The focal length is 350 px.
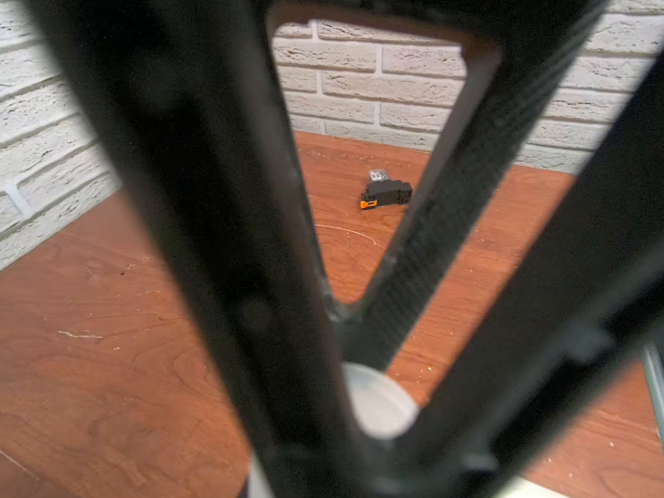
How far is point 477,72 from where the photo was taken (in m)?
0.058

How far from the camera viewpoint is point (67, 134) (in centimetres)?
51.9

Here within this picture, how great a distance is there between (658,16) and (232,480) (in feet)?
2.251

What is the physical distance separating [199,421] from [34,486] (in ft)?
0.407

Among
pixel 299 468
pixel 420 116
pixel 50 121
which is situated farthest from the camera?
pixel 420 116

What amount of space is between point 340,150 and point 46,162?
0.447 m

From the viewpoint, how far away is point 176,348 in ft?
1.153

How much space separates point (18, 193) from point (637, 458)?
2.396 ft

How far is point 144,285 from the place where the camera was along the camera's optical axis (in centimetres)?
41.5

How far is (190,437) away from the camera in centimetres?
29.2

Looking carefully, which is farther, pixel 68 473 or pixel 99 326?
pixel 99 326

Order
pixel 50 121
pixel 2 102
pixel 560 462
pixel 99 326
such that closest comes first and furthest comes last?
pixel 560 462 < pixel 99 326 < pixel 2 102 < pixel 50 121

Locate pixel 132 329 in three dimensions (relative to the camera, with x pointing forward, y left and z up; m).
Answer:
(0.371, 0.210, -0.079)

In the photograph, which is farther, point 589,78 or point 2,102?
point 589,78

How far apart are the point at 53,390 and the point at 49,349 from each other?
51mm

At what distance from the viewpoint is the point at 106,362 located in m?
0.345

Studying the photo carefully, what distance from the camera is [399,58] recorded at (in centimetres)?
58.6

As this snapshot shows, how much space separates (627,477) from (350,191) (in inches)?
16.11

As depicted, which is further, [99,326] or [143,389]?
[99,326]

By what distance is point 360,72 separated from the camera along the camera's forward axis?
0.626 m

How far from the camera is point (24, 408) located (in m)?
0.317

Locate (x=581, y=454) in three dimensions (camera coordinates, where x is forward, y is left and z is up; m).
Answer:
(0.269, -0.192, -0.147)

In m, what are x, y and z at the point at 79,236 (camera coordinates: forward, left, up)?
(0.489, 0.353, 0.017)
